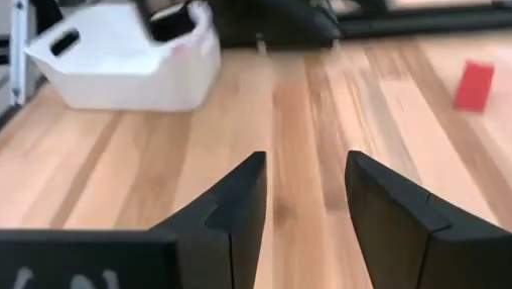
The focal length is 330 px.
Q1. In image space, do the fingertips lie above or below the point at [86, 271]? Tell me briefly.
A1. The fingertips appear above the point at [86, 271] in the picture.

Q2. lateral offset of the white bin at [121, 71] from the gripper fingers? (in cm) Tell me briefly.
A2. 18.1 cm left, roughly.

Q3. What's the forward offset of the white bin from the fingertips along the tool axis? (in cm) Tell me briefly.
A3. 25.3 cm more.

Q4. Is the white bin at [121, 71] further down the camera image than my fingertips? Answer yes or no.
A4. No.

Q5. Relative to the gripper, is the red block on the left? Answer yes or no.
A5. no

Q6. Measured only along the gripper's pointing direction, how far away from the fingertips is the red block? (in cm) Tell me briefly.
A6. That'd be 24.9 cm.

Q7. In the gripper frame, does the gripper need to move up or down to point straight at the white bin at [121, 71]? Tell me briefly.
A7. The gripper should go down.

